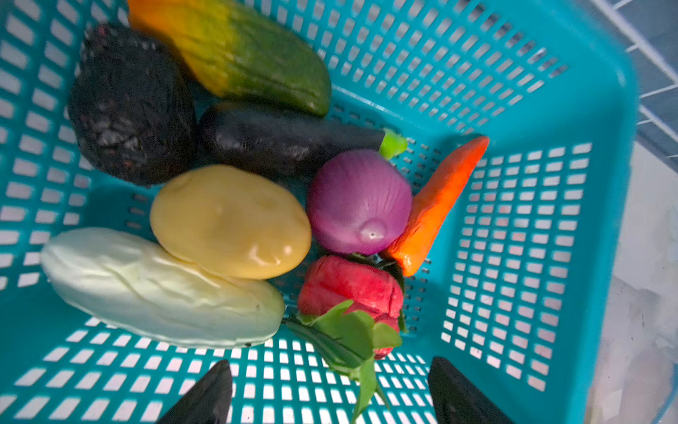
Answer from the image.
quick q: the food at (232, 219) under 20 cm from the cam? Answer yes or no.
yes
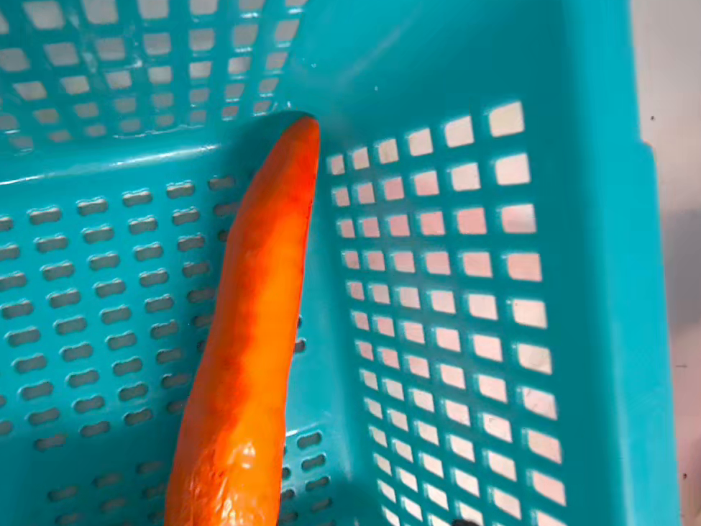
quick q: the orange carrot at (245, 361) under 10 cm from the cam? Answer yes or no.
no
